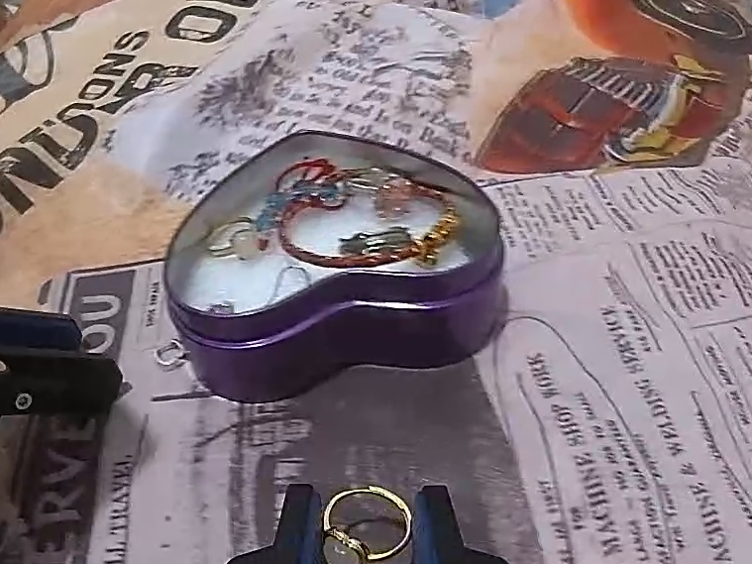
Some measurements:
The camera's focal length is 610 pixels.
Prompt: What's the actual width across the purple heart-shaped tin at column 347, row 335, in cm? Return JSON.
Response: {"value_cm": 9.8}

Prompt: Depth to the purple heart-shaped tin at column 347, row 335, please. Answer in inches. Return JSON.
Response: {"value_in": 6.8}

